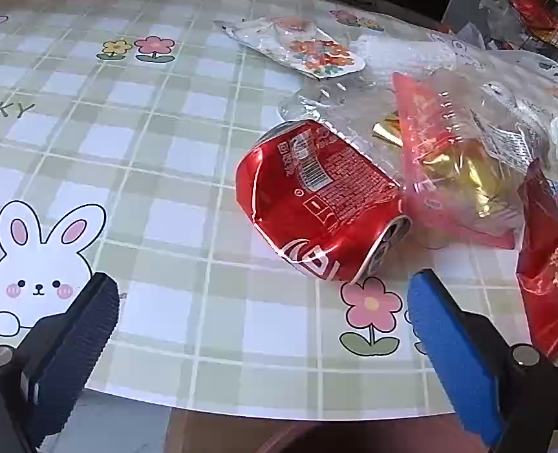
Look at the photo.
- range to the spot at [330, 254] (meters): 0.211
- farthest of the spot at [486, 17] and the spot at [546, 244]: spot at [486, 17]
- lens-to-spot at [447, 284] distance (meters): 0.264
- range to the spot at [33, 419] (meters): 0.061
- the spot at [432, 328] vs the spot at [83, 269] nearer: spot at [432, 328]
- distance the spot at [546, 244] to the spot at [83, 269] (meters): 0.288
